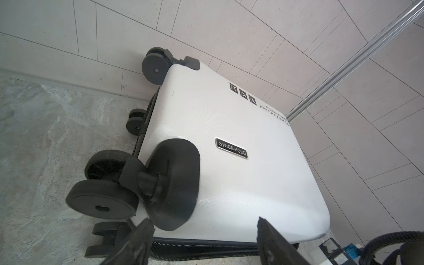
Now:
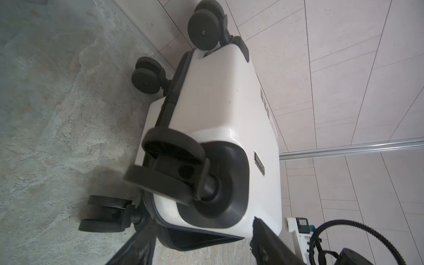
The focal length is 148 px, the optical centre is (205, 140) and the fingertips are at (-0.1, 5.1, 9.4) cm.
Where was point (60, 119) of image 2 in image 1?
[45, 185]
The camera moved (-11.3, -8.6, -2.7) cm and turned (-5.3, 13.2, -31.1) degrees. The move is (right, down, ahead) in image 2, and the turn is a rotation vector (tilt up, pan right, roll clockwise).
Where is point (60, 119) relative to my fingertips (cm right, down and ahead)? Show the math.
In image 1: (45, 185)
Lens distortion: small
With the camera's turn undone = (45, 185) rotated by (5.3, -13.2, 31.1) degrees = (-53, 51)
Parallax in x = -53 - 60 = -113 px
Pixels from centre = -53 - 205 = -258 px
Depth = (focal length * move right - pixels from centre * move ahead) / parallax = (148 * (-11.3) - (-258) * (-2.7)) / (-113) = (-1672.4 - 696.6) / (-113) = -2369 / (-113) = 21.0 cm
Right of the camera = (x - centre x) * depth / focal length = (60 - 205) * 21.0 / 148 = -20.6 cm
Down from the camera = (y - centre y) * depth / focal length = (119 - 140) * 21.0 / 148 = -3.0 cm
Offset = (right, down, depth) - fingertips = (-20.6, -3.0, 21.0) - (-0.1, 5.1, 9.4) = (-20.5, -8.1, 11.6) cm
Is that point where the fingertips would close? no
